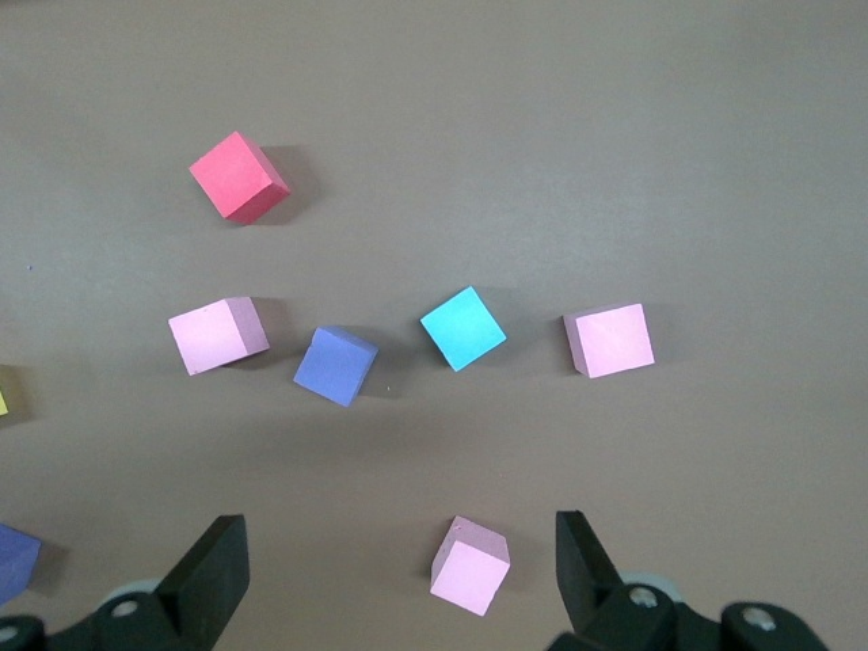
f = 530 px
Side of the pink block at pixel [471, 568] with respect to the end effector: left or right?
right
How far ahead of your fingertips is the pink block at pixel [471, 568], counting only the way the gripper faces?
32.5 cm
